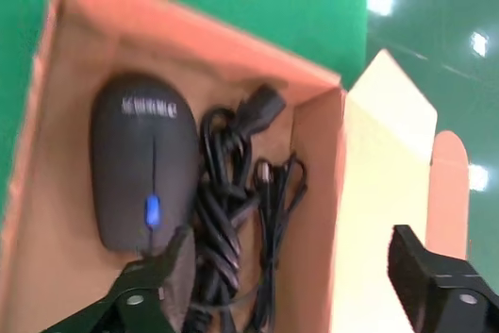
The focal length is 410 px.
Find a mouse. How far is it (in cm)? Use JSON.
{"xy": [144, 140], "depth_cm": 22.7}
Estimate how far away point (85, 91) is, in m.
0.238
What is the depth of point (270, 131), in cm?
30.2
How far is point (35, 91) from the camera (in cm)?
21.6
